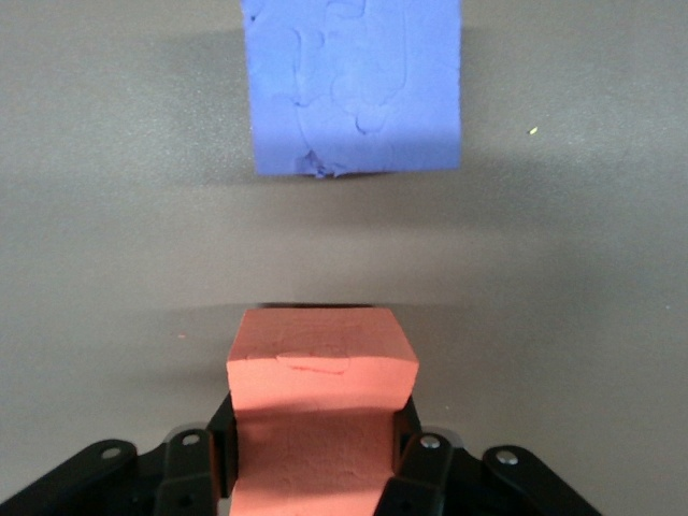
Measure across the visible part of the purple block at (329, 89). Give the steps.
Physical size ≈ 6.2 cm
Edge pixels: (248, 89), (460, 89)
Size in the image = 460 - 248 = 212 px
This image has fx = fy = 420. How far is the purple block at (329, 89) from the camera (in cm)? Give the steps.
Depth = focal length × physical size / size in the image = 420 × 6.2 / 212 = 12.3 cm
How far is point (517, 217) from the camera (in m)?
0.188
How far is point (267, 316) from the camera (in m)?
0.166
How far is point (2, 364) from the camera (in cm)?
19.4
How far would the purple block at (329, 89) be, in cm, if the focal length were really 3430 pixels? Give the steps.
Depth = focal length × physical size / size in the image = 3430 × 6.2 / 212 = 100.3 cm
